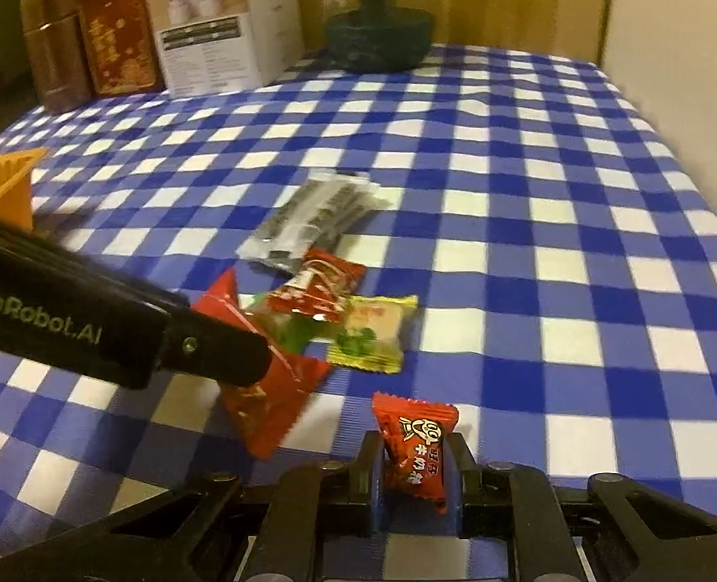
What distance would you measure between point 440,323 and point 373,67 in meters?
0.388

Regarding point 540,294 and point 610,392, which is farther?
point 540,294

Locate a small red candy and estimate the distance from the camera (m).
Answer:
(416,449), 0.135 m

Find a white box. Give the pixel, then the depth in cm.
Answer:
(222, 17), 46.4 cm

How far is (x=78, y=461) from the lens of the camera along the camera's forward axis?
18.1cm

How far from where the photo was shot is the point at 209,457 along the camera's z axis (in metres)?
0.181

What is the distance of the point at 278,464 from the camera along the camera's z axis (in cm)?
17.6

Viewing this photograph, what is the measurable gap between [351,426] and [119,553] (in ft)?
0.439

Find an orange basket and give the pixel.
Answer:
(0,181)

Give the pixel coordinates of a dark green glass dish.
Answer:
(377, 37)

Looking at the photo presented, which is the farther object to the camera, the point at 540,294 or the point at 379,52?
the point at 379,52

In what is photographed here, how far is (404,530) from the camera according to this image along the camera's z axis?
151mm

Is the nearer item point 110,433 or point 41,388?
point 110,433

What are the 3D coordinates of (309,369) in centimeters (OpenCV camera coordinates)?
(-2.1, 3.3, 20.5)

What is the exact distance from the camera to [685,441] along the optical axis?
6.29 inches

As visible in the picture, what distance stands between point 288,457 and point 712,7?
420 mm

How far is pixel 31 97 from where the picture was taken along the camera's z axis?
0.743 meters

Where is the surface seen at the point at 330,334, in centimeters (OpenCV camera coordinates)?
(-1.3, 2.0, 21.9)

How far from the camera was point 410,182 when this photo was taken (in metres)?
0.325

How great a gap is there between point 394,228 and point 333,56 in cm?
34.3

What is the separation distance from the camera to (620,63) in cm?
48.4
